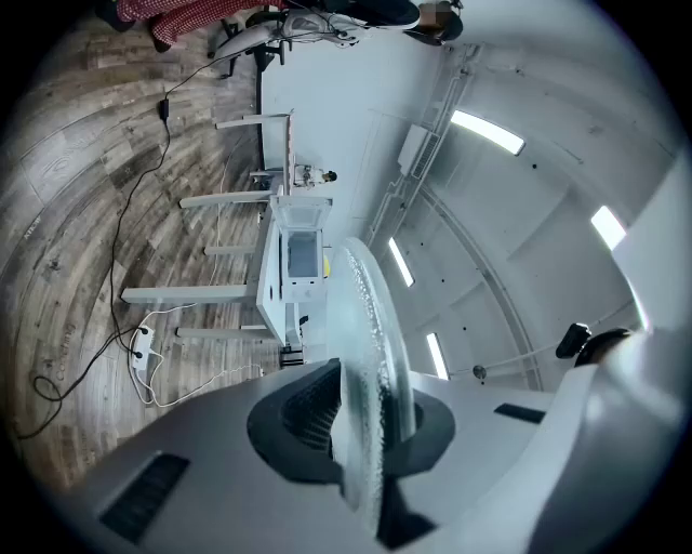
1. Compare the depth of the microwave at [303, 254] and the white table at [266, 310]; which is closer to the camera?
The white table
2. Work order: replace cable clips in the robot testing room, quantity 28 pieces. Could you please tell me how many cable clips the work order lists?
The work order lists 28 pieces.
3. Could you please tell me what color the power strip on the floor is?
The power strip on the floor is white.
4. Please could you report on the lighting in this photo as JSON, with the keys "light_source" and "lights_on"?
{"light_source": "long white ceiling lights", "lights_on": true}
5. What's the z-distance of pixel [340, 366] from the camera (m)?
Approximately 0.10 metres
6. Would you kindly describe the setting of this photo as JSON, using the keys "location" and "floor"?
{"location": "indoor room", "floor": "wood-look planks"}
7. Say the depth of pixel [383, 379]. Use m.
Approximately 0.06 metres
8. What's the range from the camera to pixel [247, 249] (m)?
Approximately 1.21 metres
